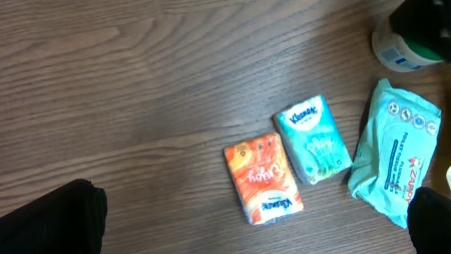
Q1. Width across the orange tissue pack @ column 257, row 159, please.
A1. approx. 5.1 cm

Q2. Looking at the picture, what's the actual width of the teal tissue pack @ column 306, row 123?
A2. approx. 5.0 cm

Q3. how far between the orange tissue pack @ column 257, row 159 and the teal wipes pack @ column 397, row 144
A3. approx. 13.8 cm

